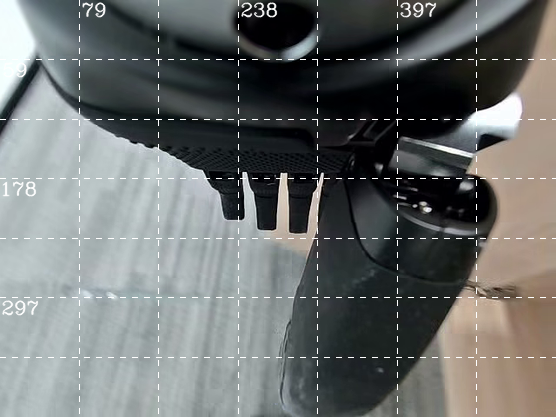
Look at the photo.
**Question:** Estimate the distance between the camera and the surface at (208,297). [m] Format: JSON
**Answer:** {"result_m": 0.504}

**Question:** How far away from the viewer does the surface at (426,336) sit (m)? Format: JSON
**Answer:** {"result_m": 0.068}

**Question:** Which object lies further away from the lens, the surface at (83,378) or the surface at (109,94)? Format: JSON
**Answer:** {"result": "surface at (83,378)"}

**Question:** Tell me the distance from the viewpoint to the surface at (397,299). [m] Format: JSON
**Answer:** {"result_m": 0.063}

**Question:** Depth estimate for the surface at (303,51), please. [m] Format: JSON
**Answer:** {"result_m": 0.044}

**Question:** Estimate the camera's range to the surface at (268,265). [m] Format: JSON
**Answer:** {"result_m": 0.537}

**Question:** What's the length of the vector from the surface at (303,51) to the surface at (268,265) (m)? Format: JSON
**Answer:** {"result_m": 0.511}

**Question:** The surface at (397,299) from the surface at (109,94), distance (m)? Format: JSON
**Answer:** {"result_m": 0.075}

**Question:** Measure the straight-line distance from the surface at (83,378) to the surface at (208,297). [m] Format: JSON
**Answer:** {"result_m": 0.232}

